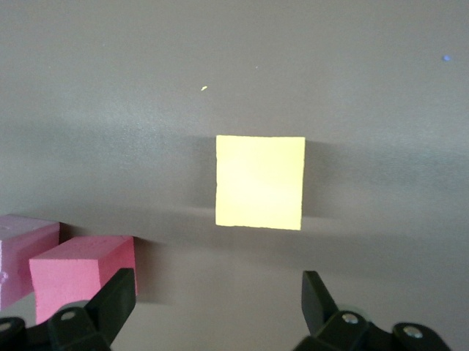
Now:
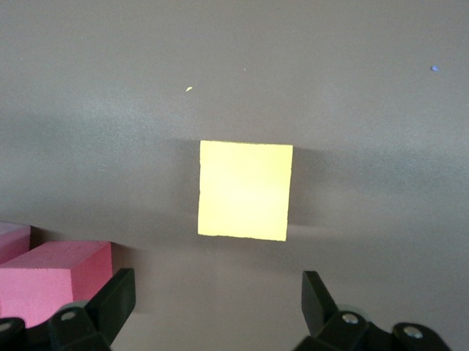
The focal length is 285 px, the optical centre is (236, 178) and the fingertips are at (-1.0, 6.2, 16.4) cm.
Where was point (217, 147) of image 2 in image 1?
[232, 141]
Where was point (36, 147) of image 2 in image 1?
[63, 148]
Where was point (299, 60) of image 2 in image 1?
[310, 56]
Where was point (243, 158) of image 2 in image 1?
[257, 151]
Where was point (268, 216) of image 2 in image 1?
[283, 207]
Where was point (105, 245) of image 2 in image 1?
[128, 239]
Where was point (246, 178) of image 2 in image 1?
[261, 170]
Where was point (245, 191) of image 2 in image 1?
[260, 183]
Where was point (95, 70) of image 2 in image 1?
[116, 74]
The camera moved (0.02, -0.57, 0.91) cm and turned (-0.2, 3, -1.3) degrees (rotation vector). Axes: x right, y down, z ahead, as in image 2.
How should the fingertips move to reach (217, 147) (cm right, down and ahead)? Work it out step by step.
Same point in image 1: (232, 141)
Lens distortion: small
With the camera's turn undone = (232, 141) rotated by (0.2, -3, 1.3) degrees = (218, 140)
Disparity in y = 140 - 147 = -7 px, too small to triangulate
Estimated depth ~ 18.4 cm
Right of the camera = (x - centre x) * depth / focal length = (217 - 236) * 18.4 / 285 = -1.2 cm
Down from the camera = (y - centre y) * depth / focal length = (147 - 178) * 18.4 / 285 = -2.0 cm
Offset = (right, down, depth) - fingertips = (-1.2, -2.0, 18.4) - (-1.0, 6.2, 16.4) = (-0.2, -8.2, 2.0) cm
Between the fingers? no
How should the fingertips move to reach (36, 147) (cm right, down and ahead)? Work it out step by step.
Same point in image 1: (63, 148)
Lens distortion: small
With the camera's turn undone = (63, 148) rotated by (0.2, -3, 1.3) degrees = (43, 142)
Disparity in x = 43 - 36 = 7 px, too small to triangulate
Estimated depth ~ 25.5 cm
Right of the camera ~ -18.2 cm
Down from the camera ~ -2.8 cm
Offset = (right, down, depth) - fingertips = (-18.2, -2.8, 25.5) - (-1.0, 6.2, 16.4) = (-17.2, -9.0, 9.1) cm
Between the fingers? no
